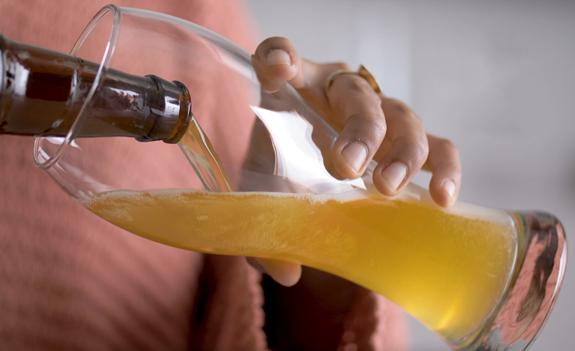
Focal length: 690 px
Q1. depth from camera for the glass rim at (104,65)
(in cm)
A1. 27.1 centimeters.

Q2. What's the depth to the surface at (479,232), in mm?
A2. 376 millimeters.

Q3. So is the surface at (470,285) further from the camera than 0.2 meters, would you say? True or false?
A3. True.

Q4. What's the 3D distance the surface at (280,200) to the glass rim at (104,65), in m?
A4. 0.106 meters.

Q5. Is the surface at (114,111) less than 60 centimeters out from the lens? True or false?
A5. True.

